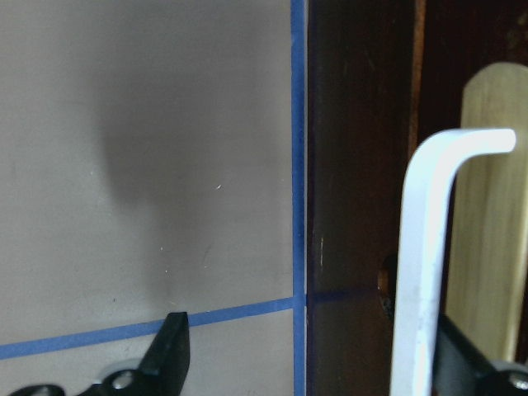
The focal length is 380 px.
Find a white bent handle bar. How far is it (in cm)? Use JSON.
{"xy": [437, 160], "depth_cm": 11.6}
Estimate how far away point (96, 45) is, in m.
0.225
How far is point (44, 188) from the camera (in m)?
0.231
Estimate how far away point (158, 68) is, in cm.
23.8
